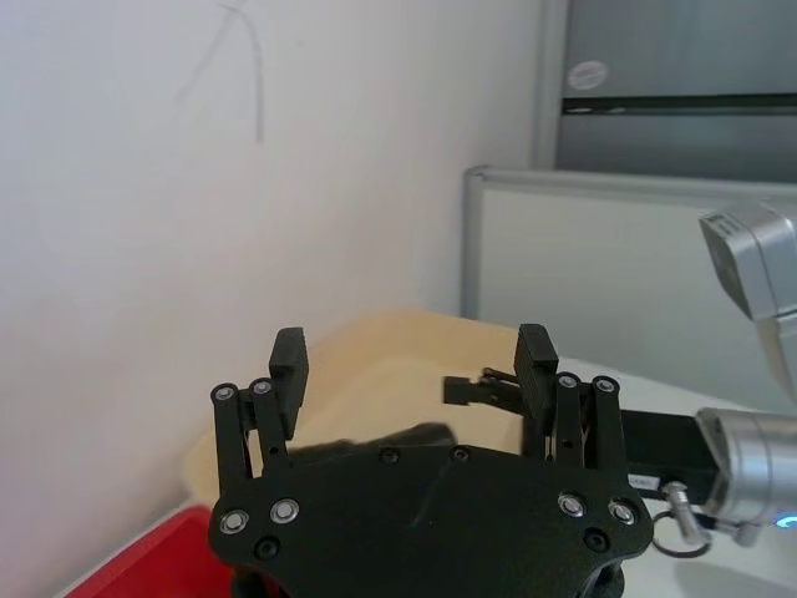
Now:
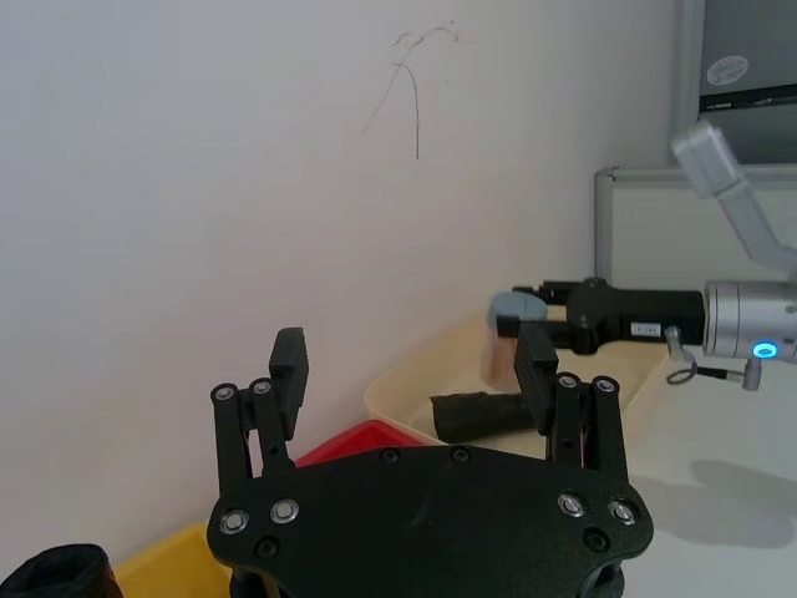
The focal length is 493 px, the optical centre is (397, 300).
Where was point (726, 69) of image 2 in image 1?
[587, 73]
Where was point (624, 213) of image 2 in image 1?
[496, 215]
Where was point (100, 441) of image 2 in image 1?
out of view
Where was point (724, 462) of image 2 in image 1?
hidden
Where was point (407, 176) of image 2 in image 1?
[247, 164]
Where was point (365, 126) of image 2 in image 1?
[182, 91]
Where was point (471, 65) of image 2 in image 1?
[332, 28]
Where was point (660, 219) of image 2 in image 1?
[531, 224]
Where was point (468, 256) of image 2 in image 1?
[329, 264]
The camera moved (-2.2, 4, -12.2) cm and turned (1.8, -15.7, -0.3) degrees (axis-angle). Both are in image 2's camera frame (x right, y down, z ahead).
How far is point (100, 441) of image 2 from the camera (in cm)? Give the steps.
In image 1: out of view, so can't triangulate
Depth by eye: about 39.7 cm
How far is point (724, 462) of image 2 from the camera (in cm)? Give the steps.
In image 1: hidden, so can't triangulate
Depth by eye: about 52.3 cm
